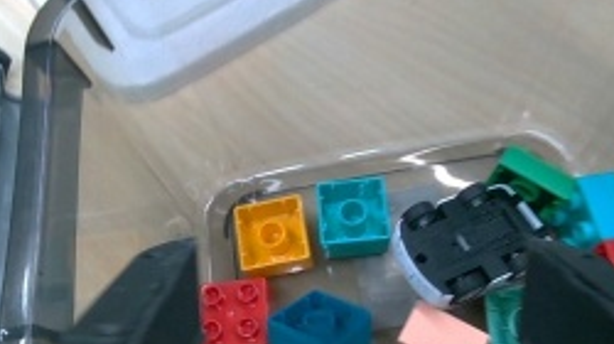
With a horizontal ruler's zero at the left edge of the photo, which has the larger reading, the teal brick @ (352, 215) or the red brick @ (234, 315)?
A) the teal brick B) the red brick
A
Viewing this photo the right way up, on which side of the red brick @ (234, 315) does the teal brick @ (352, 215) appear: left or right?
A) left B) right
B
After mirroring the image left-to-right, would the upturned toy car sit to the right or left of the dark blue brick @ (322, 340)?
A) right B) left
B
Turn this picture upside down. Is the pink brick @ (443, 342) then on the right or left of the orange brick @ (273, 234)?
A) right B) left
B
If you stood in front of the camera facing into its lens, which hand would be on the side of the upturned toy car: left or right?
A) left B) right
A
Viewing this photo upside down, on which side of the dark blue brick @ (322, 340) does the pink brick @ (443, 342) appear: right or left?
A) left B) right
A
